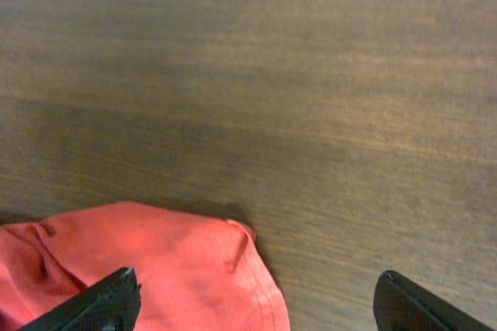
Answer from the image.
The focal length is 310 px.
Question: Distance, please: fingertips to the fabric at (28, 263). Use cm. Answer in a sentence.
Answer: Distance is 18.8 cm.

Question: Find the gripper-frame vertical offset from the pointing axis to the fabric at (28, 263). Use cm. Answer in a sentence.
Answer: Go 6.9 cm down.

